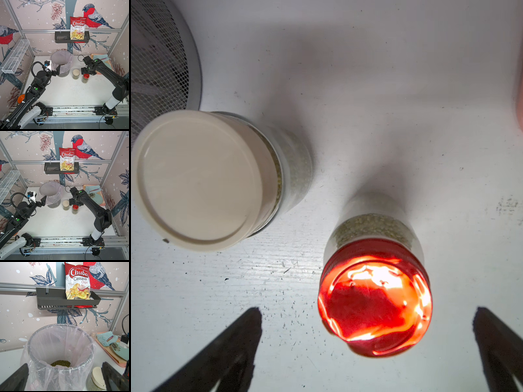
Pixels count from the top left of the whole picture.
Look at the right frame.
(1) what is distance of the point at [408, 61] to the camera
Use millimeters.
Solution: Approx. 209 millimetres.
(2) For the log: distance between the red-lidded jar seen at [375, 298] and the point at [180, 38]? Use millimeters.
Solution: Approx. 273 millimetres.
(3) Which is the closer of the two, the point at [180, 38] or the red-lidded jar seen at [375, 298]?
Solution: The red-lidded jar seen at [375, 298].
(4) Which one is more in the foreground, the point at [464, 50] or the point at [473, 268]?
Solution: The point at [464, 50].
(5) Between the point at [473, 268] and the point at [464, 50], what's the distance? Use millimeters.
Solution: Approx. 220 millimetres.
